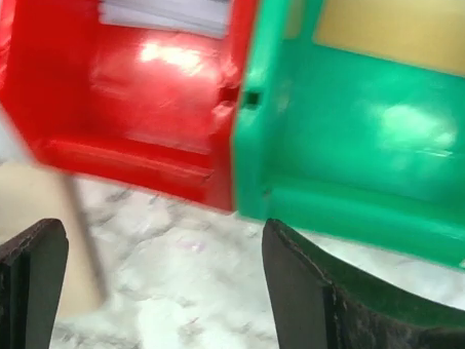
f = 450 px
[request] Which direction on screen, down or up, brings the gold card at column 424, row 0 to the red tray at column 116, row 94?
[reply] Down.
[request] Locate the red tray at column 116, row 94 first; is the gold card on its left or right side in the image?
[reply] Right.
